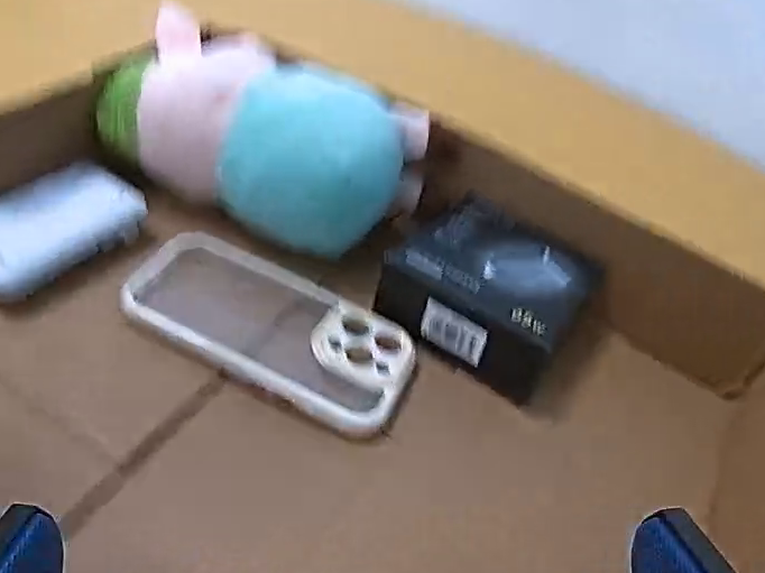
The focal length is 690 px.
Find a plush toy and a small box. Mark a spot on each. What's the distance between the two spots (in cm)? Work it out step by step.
Plush toy: pixel (303, 151), depth ≈ 35.5 cm
Small box: pixel (490, 293), depth ≈ 34.7 cm
Gap across the image ≈ 12.1 cm
Depth gap = 35.5 - 34.7 = 0.8 cm
Total distance = √(gap across the image² + depth gap²) = √(12.1² + 0.8²) = 12.1 cm
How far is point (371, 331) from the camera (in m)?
0.356
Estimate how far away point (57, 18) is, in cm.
63.5
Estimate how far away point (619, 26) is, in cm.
76.1
